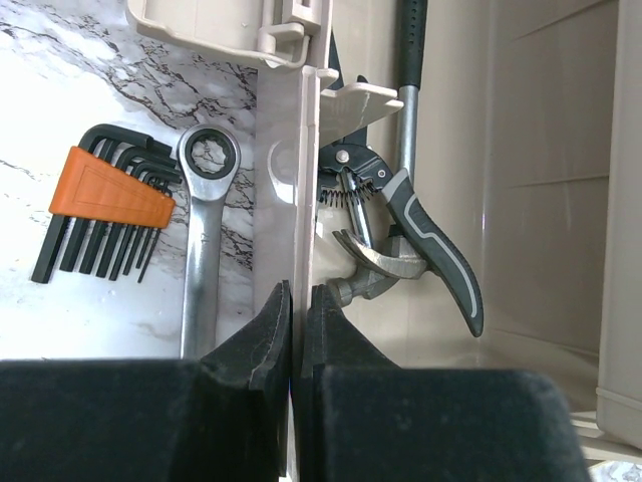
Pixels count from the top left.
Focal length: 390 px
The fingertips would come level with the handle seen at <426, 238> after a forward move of 6 centimeters.
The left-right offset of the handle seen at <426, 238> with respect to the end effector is 6 centimeters to the right.
